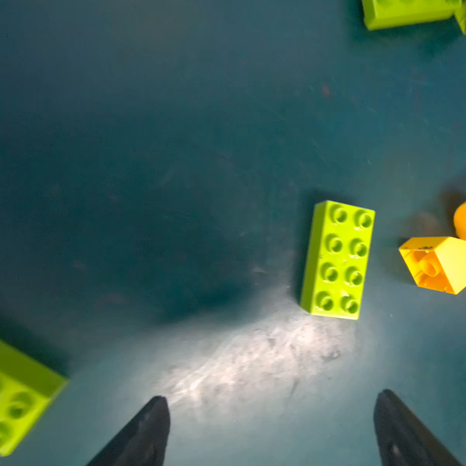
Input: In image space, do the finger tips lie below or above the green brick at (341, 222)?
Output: below
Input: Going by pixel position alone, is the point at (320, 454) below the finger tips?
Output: yep
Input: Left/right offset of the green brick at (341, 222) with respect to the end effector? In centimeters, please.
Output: 4.2 cm to the right
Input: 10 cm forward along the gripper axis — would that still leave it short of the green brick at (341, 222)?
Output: nope
